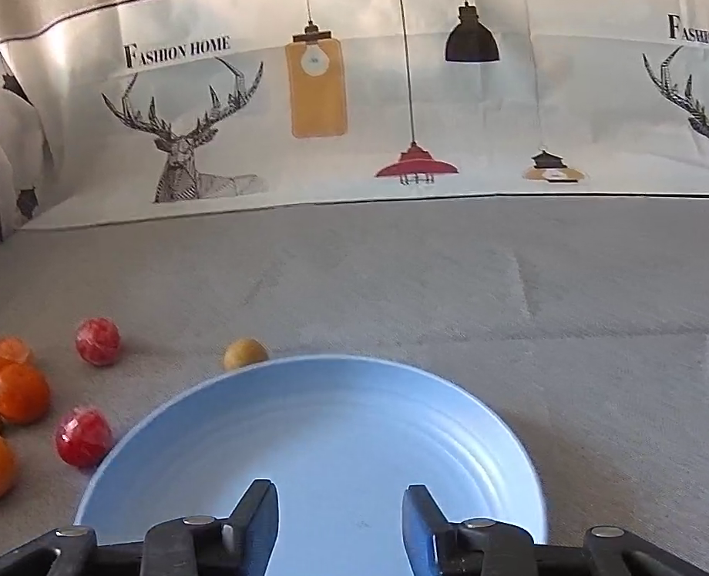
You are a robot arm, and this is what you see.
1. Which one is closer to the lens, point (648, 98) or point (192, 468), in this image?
point (192, 468)
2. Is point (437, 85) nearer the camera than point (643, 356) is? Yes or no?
no
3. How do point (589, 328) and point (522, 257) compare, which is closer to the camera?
point (589, 328)
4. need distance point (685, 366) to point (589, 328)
0.067 m
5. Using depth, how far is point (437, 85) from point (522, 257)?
0.254 m
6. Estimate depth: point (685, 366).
0.302 m
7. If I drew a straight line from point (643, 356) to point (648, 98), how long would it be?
0.385 m
